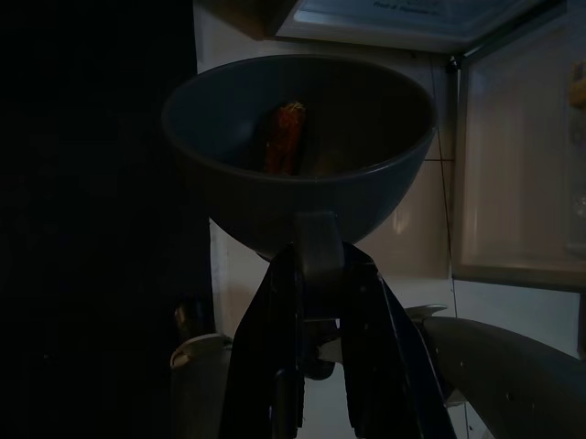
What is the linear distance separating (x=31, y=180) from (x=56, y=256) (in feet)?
0.401

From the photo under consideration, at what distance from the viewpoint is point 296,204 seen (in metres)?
0.110

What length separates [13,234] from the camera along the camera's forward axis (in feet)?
1.809

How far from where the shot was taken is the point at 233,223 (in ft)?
0.425

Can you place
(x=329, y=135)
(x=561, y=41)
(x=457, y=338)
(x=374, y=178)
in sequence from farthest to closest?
(x=561, y=41) > (x=457, y=338) > (x=329, y=135) > (x=374, y=178)

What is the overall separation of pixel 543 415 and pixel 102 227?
1.996ft

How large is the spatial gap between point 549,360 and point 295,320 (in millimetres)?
252

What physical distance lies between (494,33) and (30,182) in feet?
3.097

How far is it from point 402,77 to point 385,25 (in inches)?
28.47

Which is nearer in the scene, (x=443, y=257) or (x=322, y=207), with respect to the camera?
(x=322, y=207)

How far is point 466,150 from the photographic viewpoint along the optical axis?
865 millimetres

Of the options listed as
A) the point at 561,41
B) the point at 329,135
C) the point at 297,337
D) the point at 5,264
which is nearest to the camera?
the point at 297,337

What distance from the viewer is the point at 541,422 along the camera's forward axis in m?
0.218

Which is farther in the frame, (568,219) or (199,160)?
(568,219)

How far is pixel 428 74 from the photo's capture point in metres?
0.916

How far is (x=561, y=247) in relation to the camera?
2.189ft

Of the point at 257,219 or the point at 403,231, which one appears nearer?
the point at 257,219

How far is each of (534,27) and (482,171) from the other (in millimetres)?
292

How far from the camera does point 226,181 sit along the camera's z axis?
0.365 feet

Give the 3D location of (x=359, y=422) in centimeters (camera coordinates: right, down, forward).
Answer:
(1.2, 4.0, 7.3)

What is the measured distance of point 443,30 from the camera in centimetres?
83.6

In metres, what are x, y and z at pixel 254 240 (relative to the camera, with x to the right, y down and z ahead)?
(-0.015, 0.008, 0.132)

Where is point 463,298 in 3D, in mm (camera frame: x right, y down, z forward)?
(400, 191, 889)
